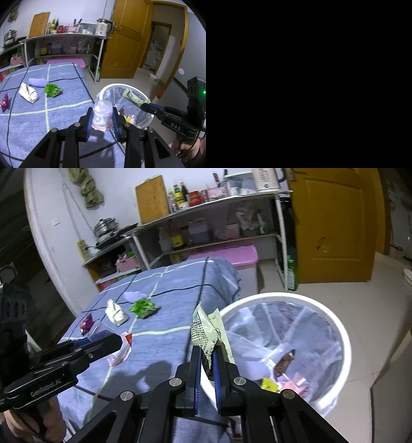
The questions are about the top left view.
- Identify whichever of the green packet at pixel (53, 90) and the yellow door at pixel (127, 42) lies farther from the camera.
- That would be the yellow door.
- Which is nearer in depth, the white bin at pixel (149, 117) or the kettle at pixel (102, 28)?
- The white bin is the nearer one.
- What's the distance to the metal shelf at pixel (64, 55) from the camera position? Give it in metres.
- That's 1.005 m.
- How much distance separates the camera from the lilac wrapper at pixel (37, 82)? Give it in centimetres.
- It's about 24.1 cm away.
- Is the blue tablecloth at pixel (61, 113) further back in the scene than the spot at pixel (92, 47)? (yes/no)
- No.
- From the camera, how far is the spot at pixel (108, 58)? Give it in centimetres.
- It's about 119.6 cm away.
